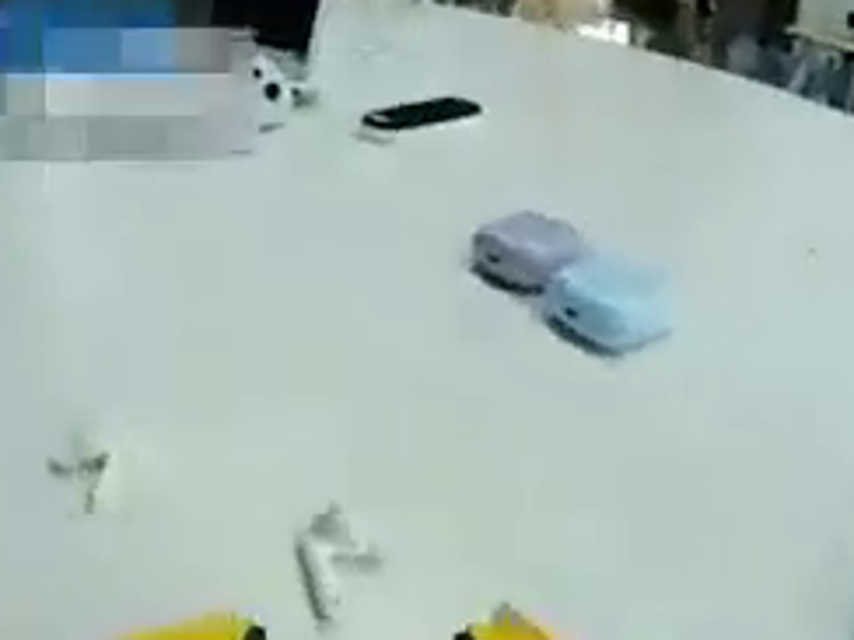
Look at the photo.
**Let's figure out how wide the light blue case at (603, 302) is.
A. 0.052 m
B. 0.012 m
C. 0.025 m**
A

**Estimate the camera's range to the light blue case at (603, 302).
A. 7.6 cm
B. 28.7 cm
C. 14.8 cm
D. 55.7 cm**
B

